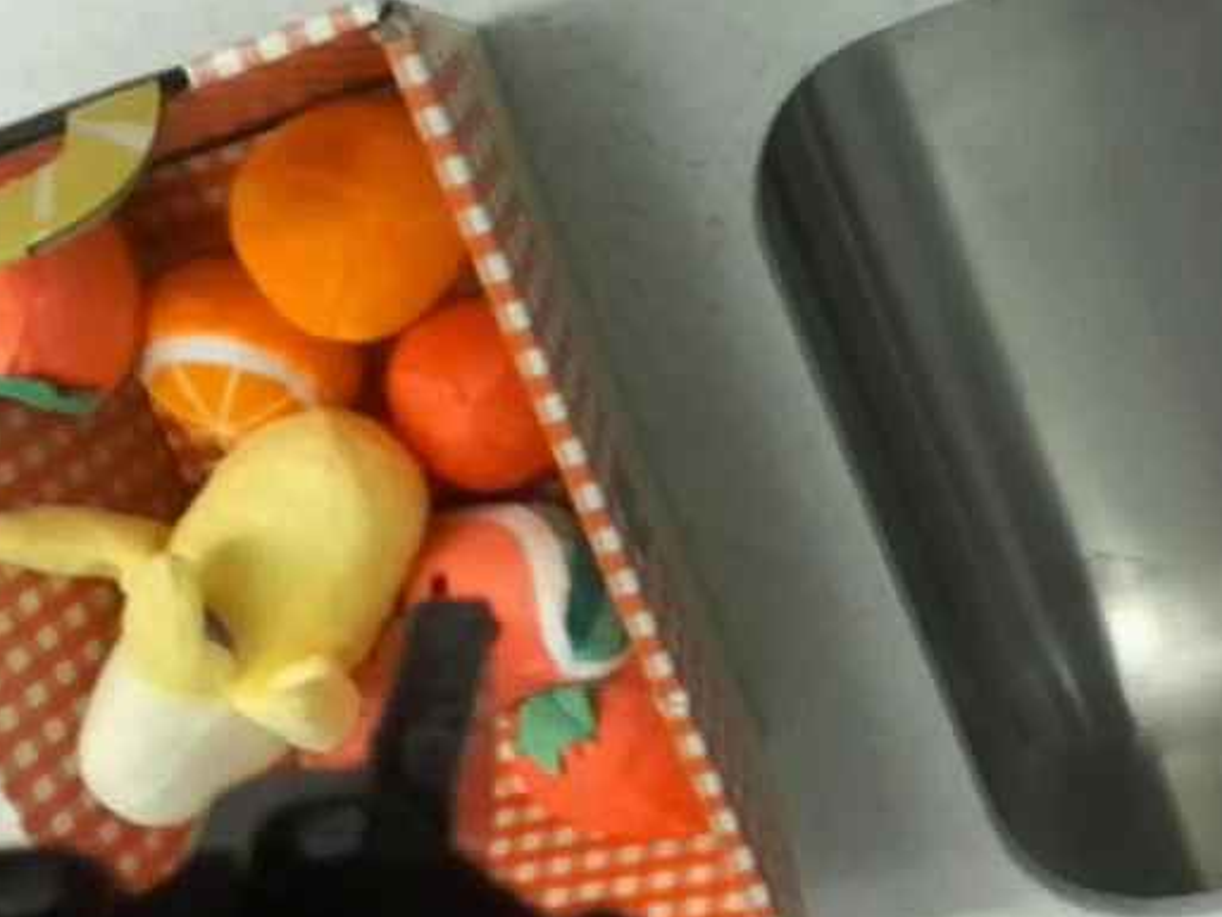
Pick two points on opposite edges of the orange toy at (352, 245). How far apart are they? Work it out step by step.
Real size ≈ 5.4 cm
Edges: (293, 120), (392, 331)
Size in the image = sqrt((392 - 293)^2 + (331 - 120)^2) = 233 px
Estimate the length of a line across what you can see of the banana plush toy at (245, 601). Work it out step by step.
Real size ≈ 8.7 cm
Edges: (106, 663), (424, 523)
Size in the image = sqrt((424 - 106)^2 + (663 - 523)^2) = 347 px
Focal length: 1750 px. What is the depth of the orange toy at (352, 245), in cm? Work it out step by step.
Distance from the camera = focal length * real size / size in the image = 1750 * 5.4 / 233 = 40.6 cm
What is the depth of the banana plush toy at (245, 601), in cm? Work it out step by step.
Distance from the camera = focal length * real size / size in the image = 1750 * 8.7 / 347 = 43.9 cm
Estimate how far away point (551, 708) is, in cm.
45.6
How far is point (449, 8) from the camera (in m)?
0.431
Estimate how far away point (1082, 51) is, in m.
0.537
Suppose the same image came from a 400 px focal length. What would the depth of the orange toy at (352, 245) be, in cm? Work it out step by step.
Distance from the camera = focal length * real size / size in the image = 400 * 5.4 / 233 = 9.3 cm
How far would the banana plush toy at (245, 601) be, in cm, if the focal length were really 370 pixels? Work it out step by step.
Distance from the camera = focal length * real size / size in the image = 370 * 8.7 / 347 = 9.3 cm
